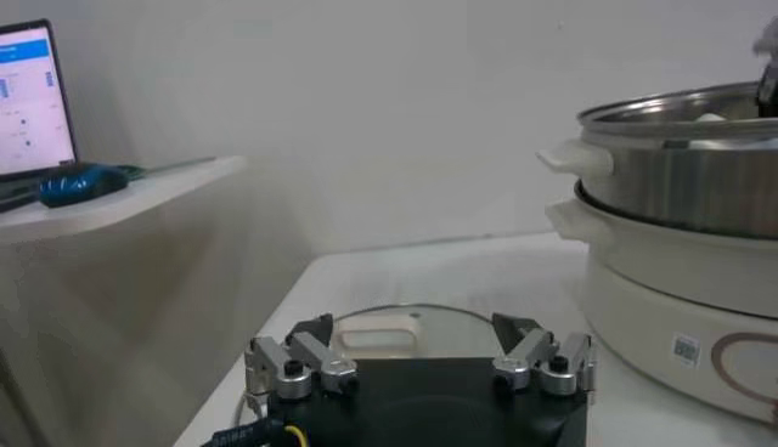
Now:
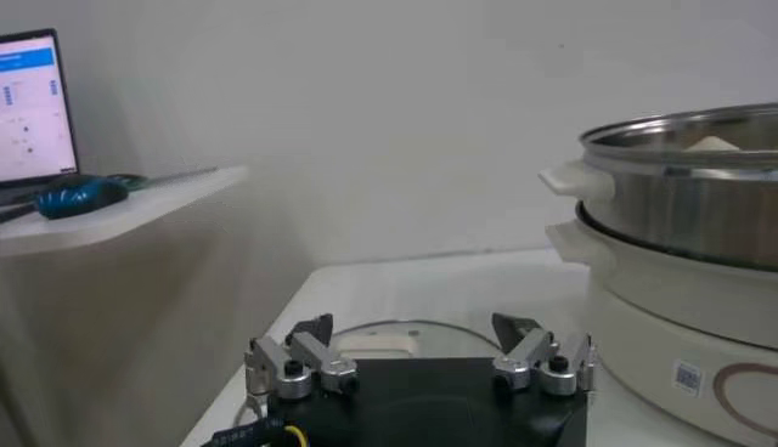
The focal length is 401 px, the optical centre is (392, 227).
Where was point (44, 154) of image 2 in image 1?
[42, 147]
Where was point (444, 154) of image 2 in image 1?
[442, 140]
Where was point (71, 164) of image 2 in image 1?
[69, 156]
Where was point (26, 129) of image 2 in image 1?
[23, 121]
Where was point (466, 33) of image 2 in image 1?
[462, 16]
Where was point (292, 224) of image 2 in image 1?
[292, 212]
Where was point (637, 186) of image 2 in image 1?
[635, 161]
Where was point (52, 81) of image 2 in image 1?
[48, 73]
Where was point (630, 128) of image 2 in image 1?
[628, 107]
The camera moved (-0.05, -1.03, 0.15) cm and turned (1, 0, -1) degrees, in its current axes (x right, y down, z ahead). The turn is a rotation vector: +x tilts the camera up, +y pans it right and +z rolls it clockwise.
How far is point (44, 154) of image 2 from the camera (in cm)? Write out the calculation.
In image 1: (42, 147)
Lens distortion: small
Without the rotation = (42, 147) rotated by (-1, 0, 1) degrees = (45, 148)
Parallax in y = 148 − 154 = -6 px, too small to triangulate
Estimated depth ≈ 63.5 cm
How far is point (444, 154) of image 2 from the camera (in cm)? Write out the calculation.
In image 1: (442, 140)
Lens distortion: small
Without the rotation = (442, 140) rotated by (-1, 0, 1) degrees = (443, 148)
Parallax in y = 148 − 154 = -6 px, too small to triangulate
Estimated depth ≈ 66.9 cm
